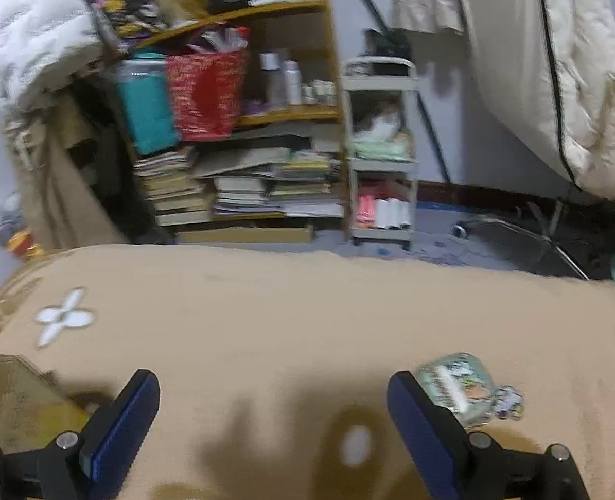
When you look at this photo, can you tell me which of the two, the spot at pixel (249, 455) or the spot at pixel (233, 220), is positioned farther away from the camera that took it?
That would be the spot at pixel (233, 220).
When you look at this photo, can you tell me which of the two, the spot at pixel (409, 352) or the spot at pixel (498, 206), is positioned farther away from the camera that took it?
That would be the spot at pixel (498, 206).
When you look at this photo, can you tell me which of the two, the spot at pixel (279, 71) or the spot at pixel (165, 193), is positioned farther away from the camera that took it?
That would be the spot at pixel (165, 193).
